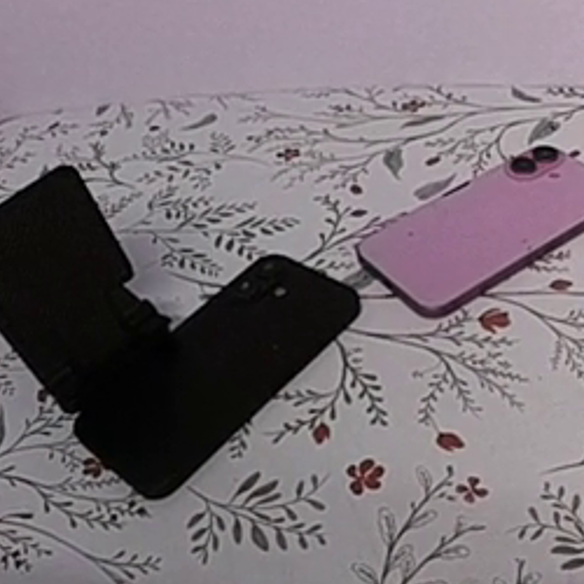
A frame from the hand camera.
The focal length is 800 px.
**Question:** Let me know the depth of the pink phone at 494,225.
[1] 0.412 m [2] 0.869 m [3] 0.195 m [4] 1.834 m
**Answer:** 1

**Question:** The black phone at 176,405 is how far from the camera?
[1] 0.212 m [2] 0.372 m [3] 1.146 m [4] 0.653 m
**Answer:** 2

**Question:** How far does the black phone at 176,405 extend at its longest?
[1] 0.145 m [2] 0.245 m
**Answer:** 1

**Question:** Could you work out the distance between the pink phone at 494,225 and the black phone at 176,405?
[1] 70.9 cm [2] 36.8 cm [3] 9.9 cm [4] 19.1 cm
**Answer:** 4

